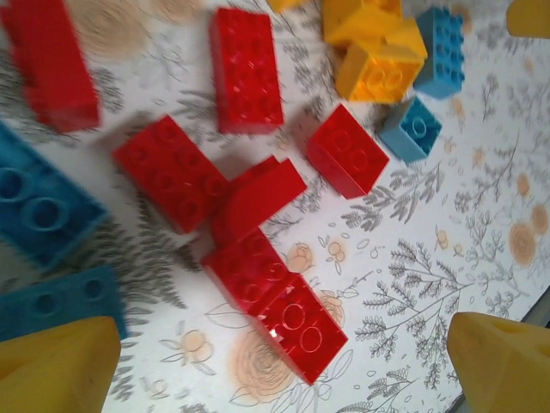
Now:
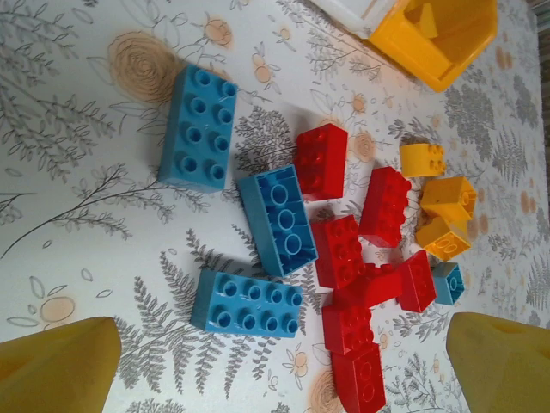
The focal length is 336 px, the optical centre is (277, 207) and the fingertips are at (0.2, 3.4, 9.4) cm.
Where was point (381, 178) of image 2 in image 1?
[217, 33]
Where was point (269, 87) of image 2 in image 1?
out of view
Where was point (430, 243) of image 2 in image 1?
[353, 88]
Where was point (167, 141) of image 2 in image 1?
out of view
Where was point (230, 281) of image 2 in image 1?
out of view
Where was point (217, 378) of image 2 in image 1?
out of view
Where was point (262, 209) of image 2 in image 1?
out of view
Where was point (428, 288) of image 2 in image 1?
[369, 155]
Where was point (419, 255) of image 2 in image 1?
[333, 116]
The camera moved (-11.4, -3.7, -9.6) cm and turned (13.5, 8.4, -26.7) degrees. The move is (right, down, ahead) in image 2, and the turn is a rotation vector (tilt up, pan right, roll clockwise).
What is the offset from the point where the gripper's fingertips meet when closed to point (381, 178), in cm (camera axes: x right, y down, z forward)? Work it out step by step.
In image 1: (217, 33)
Lens distortion: small
Corrected for the turn = (217, 33) rotated by (-13.5, -8.4, 26.7) degrees = (237, 101)
Disparity in x = 237 - 381 = -144 px
Pixels from centre = 237 - 277 = -40 px
Depth = (focal length * move right - pixels from centre * move ahead) / disparity = (336 * (-11.4) - (-40) * (-9.6)) / (-144) = (-3830.4 - 384) / (-144) = -4214.4 / (-144) = 29.3 cm
Right of the camera = (x - centre x) * depth / focal length = (381 - 277) * 29.3 / 336 = 9.1 cm
Down from the camera = (y - centre y) * depth / focal length = (178 - 207) * 29.3 / 336 = -2.5 cm
From the fingertips = (right, down, depth) - fingertips = (9.1, -2.5, 29.3) - (0.2, 3.4, 9.4) = (8.9, -5.9, 19.9) cm
Between the fingers? no
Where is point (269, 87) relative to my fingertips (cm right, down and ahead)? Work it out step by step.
In image 1: out of view, so can't triangulate
Depth by eye ≈ 23.5 cm
Right of the camera = (x - centre x) * depth / focal length = (269 - 277) * 23.5 / 336 = -0.6 cm
Down from the camera = (y - centre y) * depth / focal length = (87 - 207) * 23.5 / 336 = -8.4 cm
From the fingertips = (right, down, depth) - fingertips = (-0.6, -8.4, 23.5) - (0.2, 3.4, 9.4) = (-0.8, -11.8, 14.1) cm
Between the fingers? no
